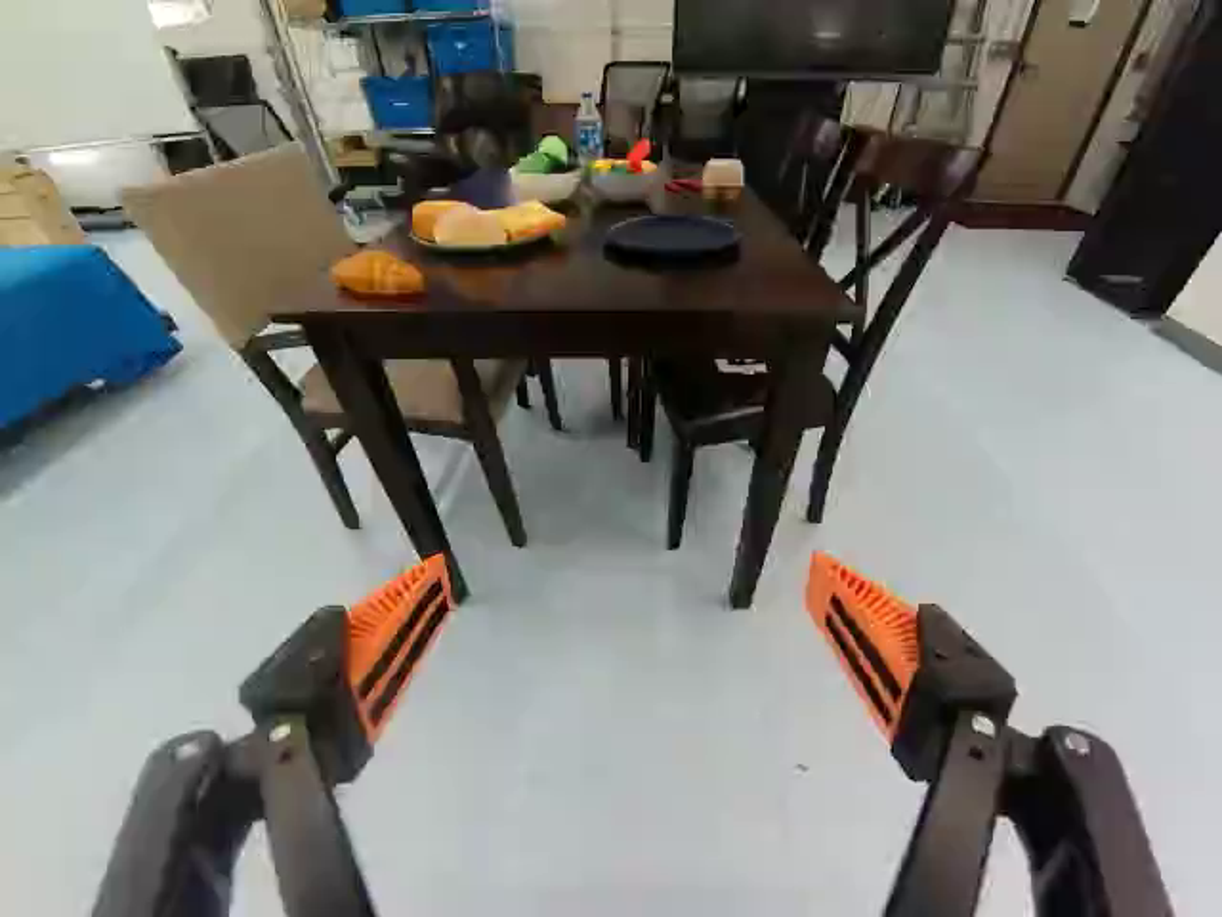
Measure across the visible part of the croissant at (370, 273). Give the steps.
Actual size ≈ 12.1 cm
Edge pixels: (331, 273), (419, 273)
Apparent size = 419 − 331 = 88 px
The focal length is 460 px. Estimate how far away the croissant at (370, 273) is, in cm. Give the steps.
Depth = focal length × actual size ÷ apparent size = 460 × 12.1 ÷ 88 = 63.2 cm
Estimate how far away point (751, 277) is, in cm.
68.7
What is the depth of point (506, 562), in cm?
117.8
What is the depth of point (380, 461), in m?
0.765
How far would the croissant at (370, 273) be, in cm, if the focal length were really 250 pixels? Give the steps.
Depth = focal length × actual size ÷ apparent size = 250 × 12.1 ÷ 88 = 34.4 cm
